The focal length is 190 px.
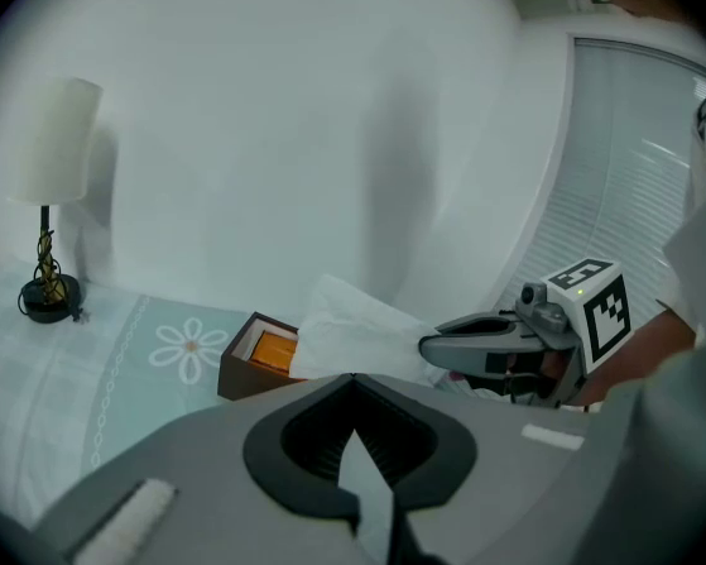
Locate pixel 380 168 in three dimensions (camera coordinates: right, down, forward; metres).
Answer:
(0.071, -0.298, 0.454)

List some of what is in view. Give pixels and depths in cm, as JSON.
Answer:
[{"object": "spread tissue", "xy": [353, 324], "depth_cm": 17.8}, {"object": "box", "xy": [259, 349], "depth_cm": 27.7}]

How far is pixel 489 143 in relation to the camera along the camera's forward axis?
1.639 ft

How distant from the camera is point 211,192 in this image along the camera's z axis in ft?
1.008

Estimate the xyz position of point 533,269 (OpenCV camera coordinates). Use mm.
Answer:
(493, -37, 402)

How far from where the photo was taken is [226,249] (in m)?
0.371

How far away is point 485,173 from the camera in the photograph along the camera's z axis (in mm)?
514

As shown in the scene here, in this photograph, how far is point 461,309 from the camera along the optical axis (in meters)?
0.527

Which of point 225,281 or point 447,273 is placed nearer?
point 225,281

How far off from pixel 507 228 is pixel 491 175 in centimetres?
20.2

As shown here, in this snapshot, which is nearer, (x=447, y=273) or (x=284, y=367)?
(x=284, y=367)

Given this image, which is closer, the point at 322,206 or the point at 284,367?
the point at 284,367

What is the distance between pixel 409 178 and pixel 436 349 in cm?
51.8

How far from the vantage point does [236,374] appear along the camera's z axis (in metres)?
0.221

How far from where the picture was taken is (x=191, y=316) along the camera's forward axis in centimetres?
34.3

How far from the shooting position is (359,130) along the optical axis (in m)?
0.381

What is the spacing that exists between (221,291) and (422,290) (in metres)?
0.602

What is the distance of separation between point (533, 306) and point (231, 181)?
50.4 cm
